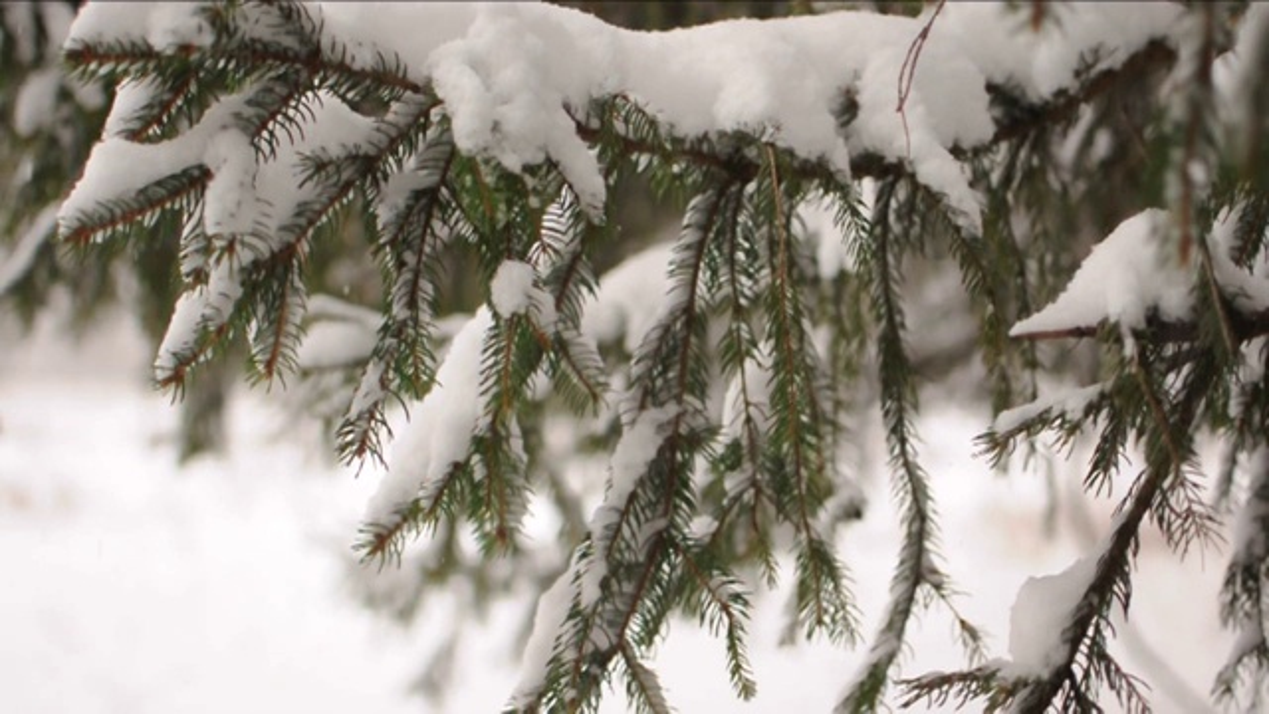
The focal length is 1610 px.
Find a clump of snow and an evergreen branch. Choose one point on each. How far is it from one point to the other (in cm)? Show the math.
Clump of snow: pixel (437, 425), depth ≈ 92.6 cm
Evergreen branch: pixel (720, 613), depth ≈ 95.7 cm
Gap across the image ≈ 20.0 cm
Depth gap = 95.7 - 92.6 = 3.1 cm
Total distance = √(gap across the image² + depth gap²) = √(20.0² + 3.1²) = 20.2 cm
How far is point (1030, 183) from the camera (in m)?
1.183
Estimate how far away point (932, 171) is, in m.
0.948
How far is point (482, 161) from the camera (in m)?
0.819
